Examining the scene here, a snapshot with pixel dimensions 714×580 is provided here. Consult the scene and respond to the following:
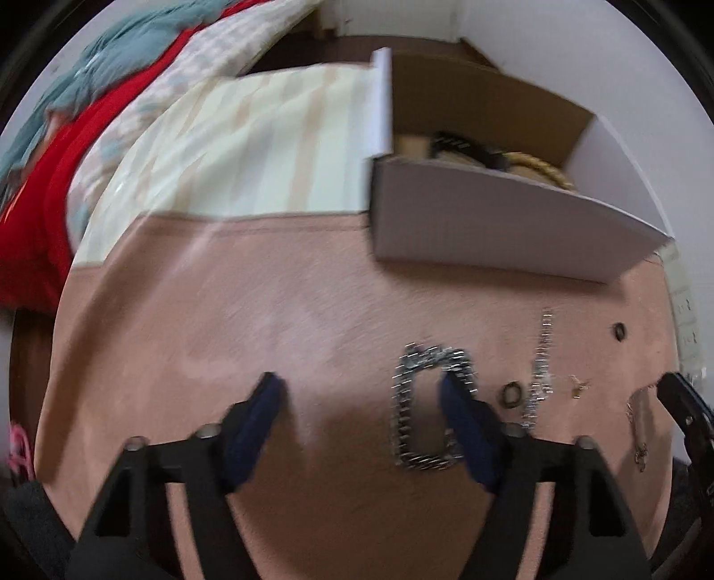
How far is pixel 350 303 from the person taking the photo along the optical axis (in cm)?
13.7

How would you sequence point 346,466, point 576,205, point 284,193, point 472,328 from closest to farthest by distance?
point 576,205 < point 346,466 < point 472,328 < point 284,193

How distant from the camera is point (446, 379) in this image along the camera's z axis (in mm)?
108

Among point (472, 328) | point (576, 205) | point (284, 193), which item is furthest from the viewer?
point (284, 193)

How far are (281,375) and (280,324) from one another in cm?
2.6

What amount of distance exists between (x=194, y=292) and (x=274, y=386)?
0.077m

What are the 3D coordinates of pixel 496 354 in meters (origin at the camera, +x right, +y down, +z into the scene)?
(0.071, 0.027, 0.127)

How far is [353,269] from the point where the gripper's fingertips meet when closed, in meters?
0.054

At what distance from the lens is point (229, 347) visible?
129 millimetres

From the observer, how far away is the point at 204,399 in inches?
4.71

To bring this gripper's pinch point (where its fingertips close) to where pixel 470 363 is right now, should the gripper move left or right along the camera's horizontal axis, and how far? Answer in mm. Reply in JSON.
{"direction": "right", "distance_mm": 56}

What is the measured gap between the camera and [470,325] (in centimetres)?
13.3

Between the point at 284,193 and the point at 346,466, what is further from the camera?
the point at 284,193

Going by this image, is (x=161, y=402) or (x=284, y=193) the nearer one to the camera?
(x=161, y=402)

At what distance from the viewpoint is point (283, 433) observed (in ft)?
0.380

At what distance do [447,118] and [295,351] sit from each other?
0.621ft

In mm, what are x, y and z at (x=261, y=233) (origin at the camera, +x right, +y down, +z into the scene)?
(-58, -41, 151)

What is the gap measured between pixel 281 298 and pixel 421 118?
16.1 centimetres

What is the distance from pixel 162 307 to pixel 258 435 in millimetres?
105

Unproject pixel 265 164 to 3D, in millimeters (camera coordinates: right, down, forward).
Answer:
(-65, -96, 165)

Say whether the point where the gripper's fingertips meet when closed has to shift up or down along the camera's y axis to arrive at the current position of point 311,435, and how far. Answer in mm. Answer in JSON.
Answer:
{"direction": "down", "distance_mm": 27}

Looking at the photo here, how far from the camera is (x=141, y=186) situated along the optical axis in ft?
0.547

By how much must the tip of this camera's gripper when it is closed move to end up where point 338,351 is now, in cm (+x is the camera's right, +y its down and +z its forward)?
(-0.9, -1.1, -0.1)

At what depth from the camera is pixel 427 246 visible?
0.127 m

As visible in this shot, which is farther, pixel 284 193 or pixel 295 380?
pixel 284 193

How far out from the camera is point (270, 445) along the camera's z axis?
0.114 m

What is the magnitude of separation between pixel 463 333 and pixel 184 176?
202 millimetres
